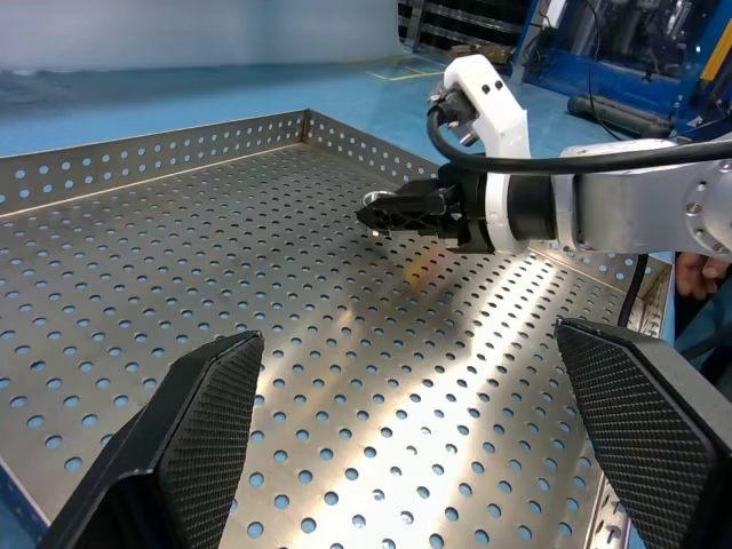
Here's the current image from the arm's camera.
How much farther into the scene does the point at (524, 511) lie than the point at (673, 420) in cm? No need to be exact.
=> 14
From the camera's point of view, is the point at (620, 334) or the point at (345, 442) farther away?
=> point at (345, 442)
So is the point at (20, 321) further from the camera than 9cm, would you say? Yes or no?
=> Yes
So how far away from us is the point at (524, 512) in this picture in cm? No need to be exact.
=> 20
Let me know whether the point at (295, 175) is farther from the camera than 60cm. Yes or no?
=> No
